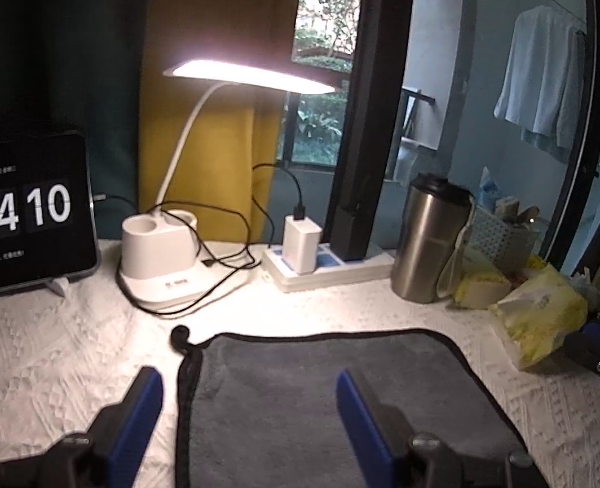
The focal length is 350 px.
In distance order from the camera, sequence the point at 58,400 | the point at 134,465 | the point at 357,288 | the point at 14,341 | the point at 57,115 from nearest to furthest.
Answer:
the point at 134,465 → the point at 58,400 → the point at 14,341 → the point at 57,115 → the point at 357,288

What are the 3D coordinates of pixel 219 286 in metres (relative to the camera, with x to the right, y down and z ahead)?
(-0.097, 0.050, 0.407)

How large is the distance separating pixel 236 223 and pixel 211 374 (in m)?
0.237

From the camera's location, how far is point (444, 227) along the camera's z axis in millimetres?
406

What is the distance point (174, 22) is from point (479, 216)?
0.549 meters

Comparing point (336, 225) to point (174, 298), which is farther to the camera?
point (336, 225)

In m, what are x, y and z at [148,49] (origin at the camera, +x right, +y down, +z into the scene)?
(-0.157, -0.225, 0.318)

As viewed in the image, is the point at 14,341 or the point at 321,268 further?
the point at 321,268

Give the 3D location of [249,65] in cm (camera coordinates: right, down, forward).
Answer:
(-2.9, -12.0, 21.0)

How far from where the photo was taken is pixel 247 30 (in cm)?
33.5

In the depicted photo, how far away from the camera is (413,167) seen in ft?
7.265

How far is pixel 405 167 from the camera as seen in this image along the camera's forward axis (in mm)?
2279

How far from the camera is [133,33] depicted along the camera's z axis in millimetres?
310

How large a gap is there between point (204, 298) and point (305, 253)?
0.424 feet

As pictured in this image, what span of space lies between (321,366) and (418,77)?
99.02 inches

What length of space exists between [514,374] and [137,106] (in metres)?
0.561

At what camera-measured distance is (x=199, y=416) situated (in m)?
0.222

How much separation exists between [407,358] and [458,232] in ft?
0.571

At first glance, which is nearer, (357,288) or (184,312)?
(184,312)

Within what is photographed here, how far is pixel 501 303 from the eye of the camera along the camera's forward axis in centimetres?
36.3

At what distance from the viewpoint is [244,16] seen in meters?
0.324

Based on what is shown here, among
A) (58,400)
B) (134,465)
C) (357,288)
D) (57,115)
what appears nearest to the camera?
(134,465)

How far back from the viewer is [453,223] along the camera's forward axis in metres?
0.402
